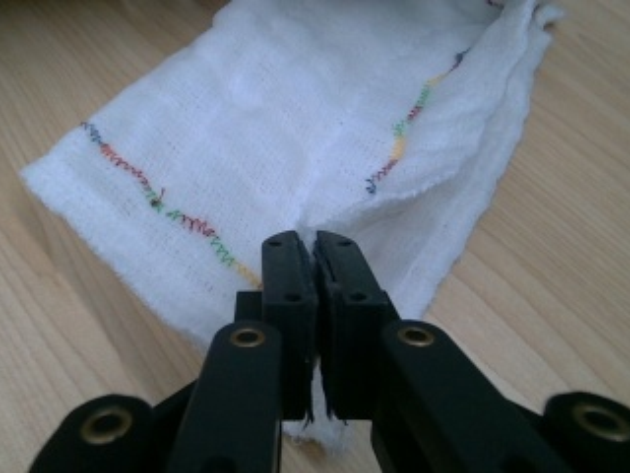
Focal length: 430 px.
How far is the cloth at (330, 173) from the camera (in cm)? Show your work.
Physical span ≈ 18.4 cm
Endpoints: (22, 173), (501, 173)
Span in pixels = 501 − 22 = 479 px
Depth = focal length × physical span / span in pixels = 430 × 18.4 / 479 = 16.5 cm
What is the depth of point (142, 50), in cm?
19.0
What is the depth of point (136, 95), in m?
0.165
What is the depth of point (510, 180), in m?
0.185
